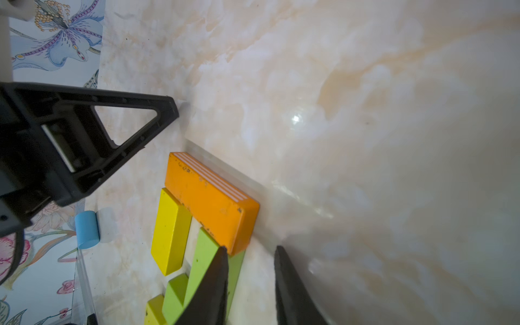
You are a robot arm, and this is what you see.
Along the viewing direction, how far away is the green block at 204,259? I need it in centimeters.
11.0

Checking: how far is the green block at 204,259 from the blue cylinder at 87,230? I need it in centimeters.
35.1

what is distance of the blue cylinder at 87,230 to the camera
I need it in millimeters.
325

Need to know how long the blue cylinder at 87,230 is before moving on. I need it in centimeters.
6.3

